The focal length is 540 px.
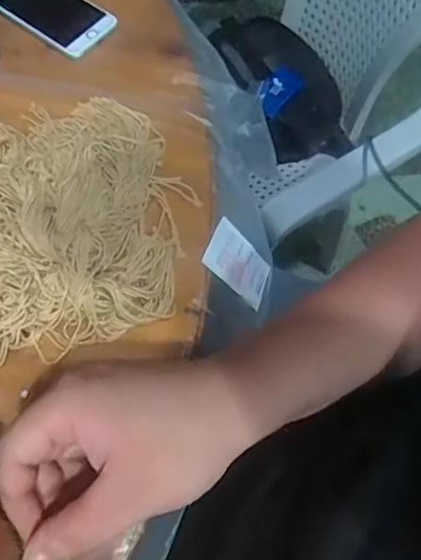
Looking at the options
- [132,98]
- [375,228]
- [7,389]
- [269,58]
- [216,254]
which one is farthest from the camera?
[375,228]

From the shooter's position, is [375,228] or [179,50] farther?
[375,228]

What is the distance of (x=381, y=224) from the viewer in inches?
51.49

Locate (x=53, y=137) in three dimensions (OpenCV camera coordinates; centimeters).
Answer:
(-13.6, -12.4, 46.0)

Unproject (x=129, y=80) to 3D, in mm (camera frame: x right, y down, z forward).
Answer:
(-75, -185, 493)

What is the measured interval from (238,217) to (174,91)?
0.132 metres

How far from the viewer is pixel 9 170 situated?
1.420 ft

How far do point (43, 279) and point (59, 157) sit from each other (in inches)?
4.76

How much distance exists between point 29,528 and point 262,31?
0.864 meters

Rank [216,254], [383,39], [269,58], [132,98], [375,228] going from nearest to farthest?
[216,254] < [132,98] < [383,39] < [269,58] < [375,228]

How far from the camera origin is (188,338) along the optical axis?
40.2cm

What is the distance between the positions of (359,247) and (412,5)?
0.653 m

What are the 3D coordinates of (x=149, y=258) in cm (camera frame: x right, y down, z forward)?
(-4.7, -1.7, 42.1)

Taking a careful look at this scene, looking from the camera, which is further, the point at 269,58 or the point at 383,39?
the point at 269,58

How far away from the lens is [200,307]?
0.414 m

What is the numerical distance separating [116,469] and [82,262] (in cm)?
16.9

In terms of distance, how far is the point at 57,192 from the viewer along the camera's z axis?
424 mm

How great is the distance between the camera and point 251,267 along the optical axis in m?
0.466

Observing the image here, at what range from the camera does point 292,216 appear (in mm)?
642

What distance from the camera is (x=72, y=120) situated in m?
0.470

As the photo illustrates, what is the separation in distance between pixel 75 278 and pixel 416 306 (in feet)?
0.745

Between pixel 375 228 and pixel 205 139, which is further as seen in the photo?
pixel 375 228

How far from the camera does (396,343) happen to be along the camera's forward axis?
331 mm
